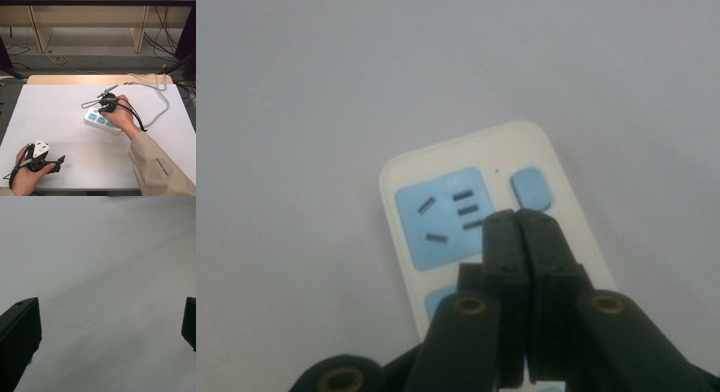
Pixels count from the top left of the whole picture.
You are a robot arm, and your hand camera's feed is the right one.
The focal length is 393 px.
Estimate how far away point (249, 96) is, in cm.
20.4
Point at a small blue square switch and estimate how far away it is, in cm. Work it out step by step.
Location: (531, 189)
Edge pixels: (518, 196), (547, 183)
Size in the image = √((547 − 518)² + (196 − 183)²) = 32 px
True size ≈ 1.3 cm
Distance = focal length × true size / size in the image = 393 × 1.3 / 32 = 16.0 cm
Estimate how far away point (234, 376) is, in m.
0.157
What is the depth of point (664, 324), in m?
0.163
